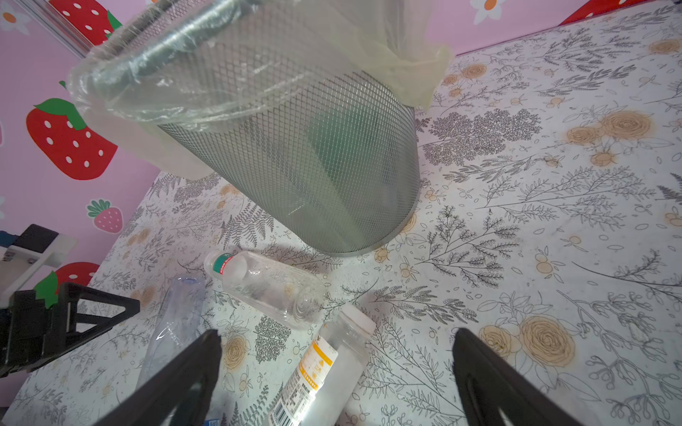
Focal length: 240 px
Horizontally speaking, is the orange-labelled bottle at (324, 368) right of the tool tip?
No.
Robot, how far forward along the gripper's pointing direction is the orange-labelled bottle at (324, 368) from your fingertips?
78 mm.
